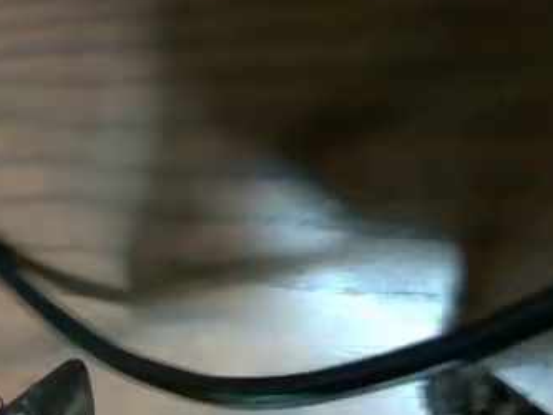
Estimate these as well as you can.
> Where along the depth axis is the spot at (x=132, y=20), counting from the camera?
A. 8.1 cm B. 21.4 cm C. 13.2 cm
A
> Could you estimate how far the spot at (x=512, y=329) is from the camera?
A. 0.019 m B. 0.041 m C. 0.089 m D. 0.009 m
C
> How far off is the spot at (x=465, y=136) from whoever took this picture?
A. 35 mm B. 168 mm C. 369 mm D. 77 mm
D
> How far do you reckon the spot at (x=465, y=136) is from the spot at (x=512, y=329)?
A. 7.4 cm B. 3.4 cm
B
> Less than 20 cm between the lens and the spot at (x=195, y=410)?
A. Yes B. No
A
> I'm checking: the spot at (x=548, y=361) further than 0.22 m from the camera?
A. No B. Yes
A
